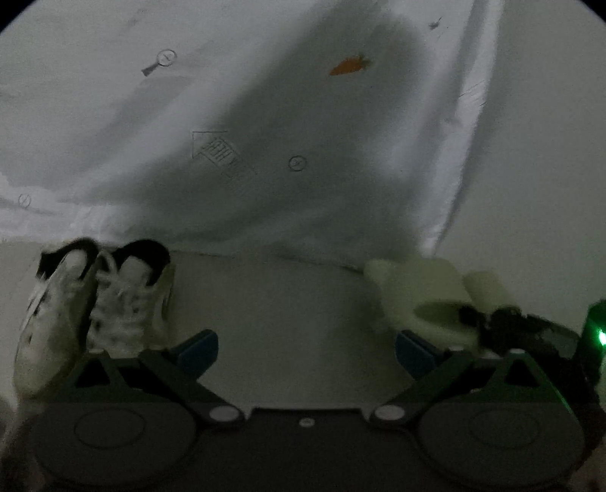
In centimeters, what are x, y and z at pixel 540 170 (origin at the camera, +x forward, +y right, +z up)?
(32.1, 38.1, 14.2)

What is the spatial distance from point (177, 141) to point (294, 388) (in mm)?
388

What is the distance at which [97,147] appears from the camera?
0.333 metres

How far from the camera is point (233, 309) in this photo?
0.382 meters

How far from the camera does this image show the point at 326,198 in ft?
1.634

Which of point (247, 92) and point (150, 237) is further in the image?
point (150, 237)

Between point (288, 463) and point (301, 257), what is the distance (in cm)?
49.8

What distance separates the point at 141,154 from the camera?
14.53 inches

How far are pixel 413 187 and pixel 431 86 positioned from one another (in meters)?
0.198

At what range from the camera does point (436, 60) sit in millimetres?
375

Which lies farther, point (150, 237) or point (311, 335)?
point (150, 237)

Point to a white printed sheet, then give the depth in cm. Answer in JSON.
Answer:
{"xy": [265, 114], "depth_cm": 39.0}

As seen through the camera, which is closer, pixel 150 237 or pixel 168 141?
pixel 168 141

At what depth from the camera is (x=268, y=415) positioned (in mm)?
57

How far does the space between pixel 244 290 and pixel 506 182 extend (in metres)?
0.482

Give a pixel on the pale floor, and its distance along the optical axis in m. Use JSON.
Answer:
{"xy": [295, 303], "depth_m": 0.430}

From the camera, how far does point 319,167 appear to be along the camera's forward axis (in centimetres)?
46.2

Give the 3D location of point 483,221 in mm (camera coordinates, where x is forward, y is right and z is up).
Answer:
(440, 324, 65)

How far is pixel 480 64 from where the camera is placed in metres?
0.350
